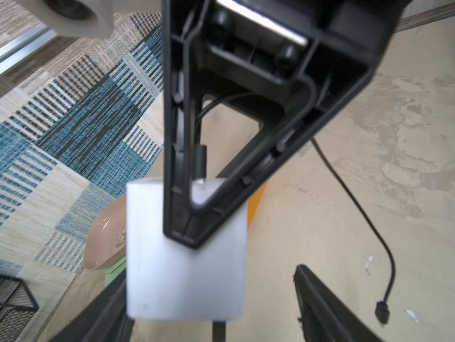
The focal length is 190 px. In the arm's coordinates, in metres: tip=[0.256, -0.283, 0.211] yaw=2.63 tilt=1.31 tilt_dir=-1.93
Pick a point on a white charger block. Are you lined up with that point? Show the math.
White charger block: pixel (174, 272)
Going straight down, the gripper lands at: (220, 274)
Error right in the image ~ 0.002 m
Error up in the image ~ -0.009 m
Image right, in the arm's axes = (cos(yaw), sin(yaw)) = (cos(2.63), sin(2.63)) = (-0.872, 0.490)
Image up, in the arm's axes = (-sin(yaw), cos(yaw)) = (-0.490, -0.872)
Move = error right * image right + error up * image up = 0.002 * (-0.872, 0.490) + (-0.009) * (-0.490, -0.872) = (0.003, 0.009) m
Target = tip + move = (0.256, -0.283) + (0.003, 0.009) = (0.259, -0.274) m
Distance to move = sqrt(0.003**2 + 0.009**2) = 0.009 m
Lined up (within 0.02 m)? 0.009 < 0.02, so yes
